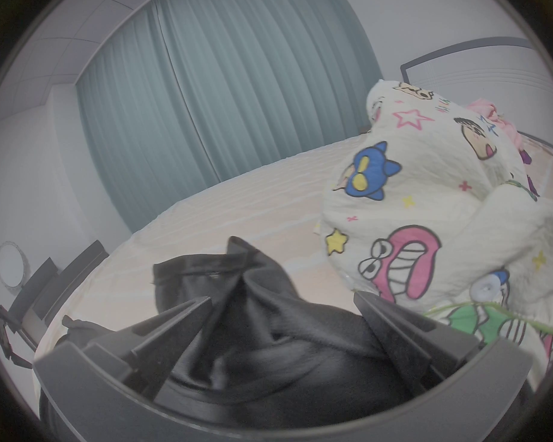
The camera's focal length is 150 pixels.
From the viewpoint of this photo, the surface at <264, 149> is 123.7 cm away.
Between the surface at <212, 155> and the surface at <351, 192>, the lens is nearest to the surface at <351, 192>.
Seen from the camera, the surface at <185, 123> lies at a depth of 111.9 cm.
